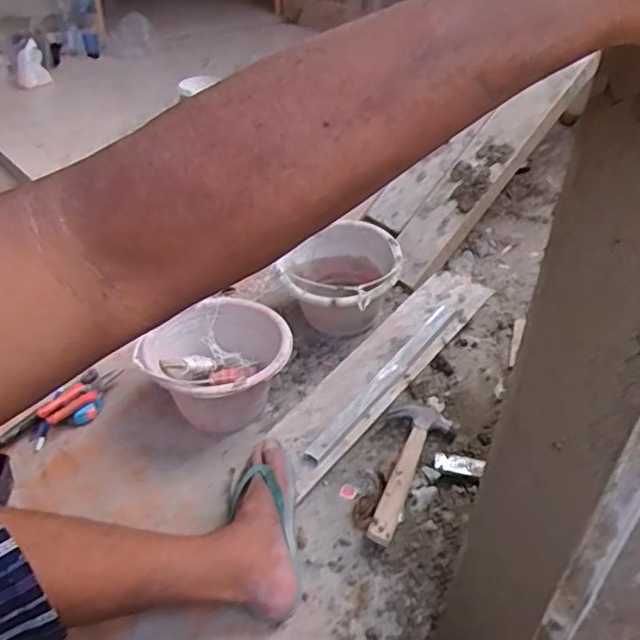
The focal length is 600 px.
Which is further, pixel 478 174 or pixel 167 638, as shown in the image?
pixel 478 174

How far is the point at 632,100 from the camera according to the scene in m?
0.364

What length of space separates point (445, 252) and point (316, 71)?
3.685 ft

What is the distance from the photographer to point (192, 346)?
115.0 cm

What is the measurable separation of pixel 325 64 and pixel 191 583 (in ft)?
2.269

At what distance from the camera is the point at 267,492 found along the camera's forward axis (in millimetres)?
879

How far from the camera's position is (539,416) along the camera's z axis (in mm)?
513

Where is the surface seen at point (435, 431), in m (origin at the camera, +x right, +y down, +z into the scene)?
(0.197, 0.189, 1.013)

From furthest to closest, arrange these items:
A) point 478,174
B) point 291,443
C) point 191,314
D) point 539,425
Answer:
point 478,174 → point 191,314 → point 291,443 → point 539,425

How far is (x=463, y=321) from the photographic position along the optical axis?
1190 millimetres

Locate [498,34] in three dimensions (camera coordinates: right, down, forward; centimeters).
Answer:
(7.0, -11.2, 23.4)

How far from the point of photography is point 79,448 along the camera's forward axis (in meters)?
1.071

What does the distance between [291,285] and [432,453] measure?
411 mm

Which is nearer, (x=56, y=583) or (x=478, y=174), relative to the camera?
(x=56, y=583)

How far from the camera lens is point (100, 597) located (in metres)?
0.699

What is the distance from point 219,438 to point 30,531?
0.438 meters

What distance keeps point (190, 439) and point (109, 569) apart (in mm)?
387

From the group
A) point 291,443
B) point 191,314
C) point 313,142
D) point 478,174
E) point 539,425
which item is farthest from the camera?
point 478,174

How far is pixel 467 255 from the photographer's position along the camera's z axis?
1.437m

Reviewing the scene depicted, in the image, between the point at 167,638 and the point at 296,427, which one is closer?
the point at 167,638

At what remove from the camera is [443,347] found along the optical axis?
44.52 inches

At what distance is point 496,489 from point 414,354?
0.553 metres

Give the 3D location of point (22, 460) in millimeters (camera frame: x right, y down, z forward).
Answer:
(-527, 248, 1051)
